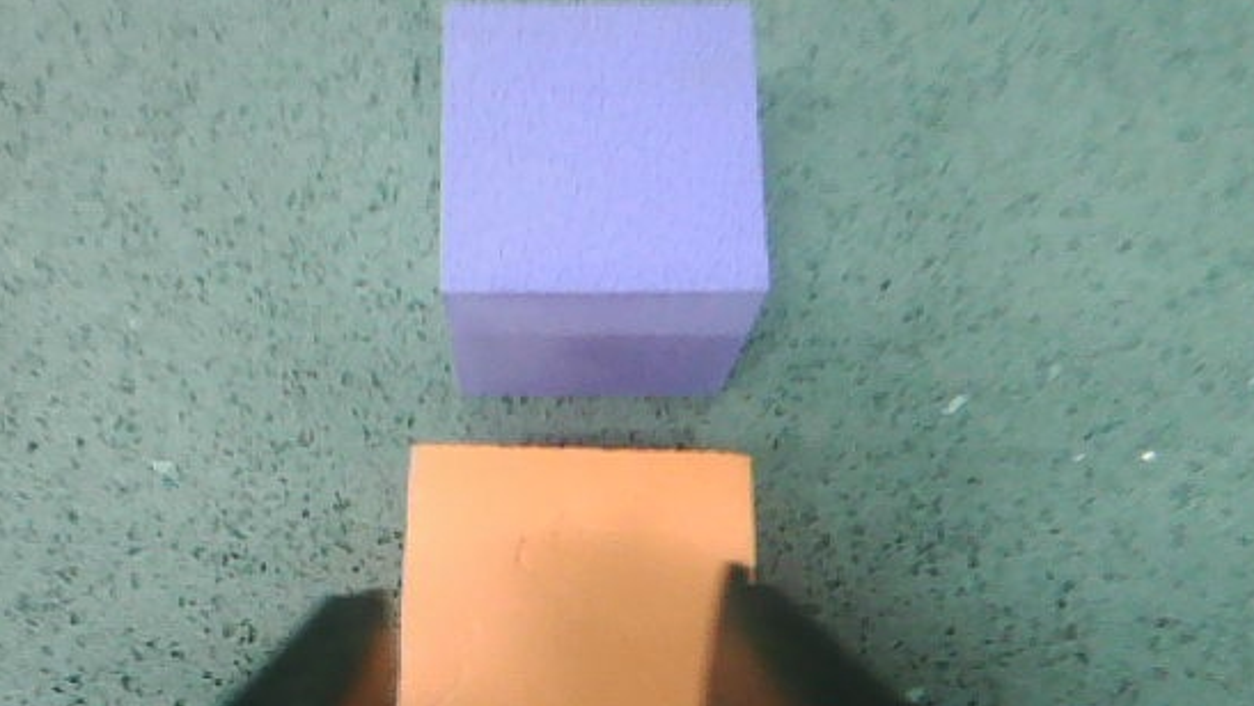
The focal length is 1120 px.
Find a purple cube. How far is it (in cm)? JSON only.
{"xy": [604, 177], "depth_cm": 21.2}
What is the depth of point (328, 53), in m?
0.29
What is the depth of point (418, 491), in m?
0.20
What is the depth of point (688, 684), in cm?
18.5
